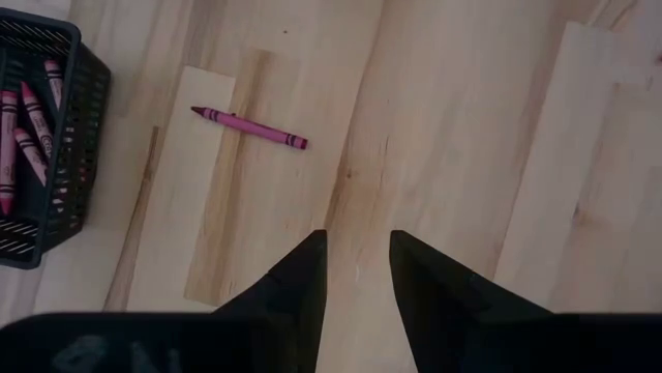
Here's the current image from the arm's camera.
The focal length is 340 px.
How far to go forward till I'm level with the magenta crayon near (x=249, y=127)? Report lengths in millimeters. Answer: about 156 mm
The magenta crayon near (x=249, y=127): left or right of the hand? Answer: left
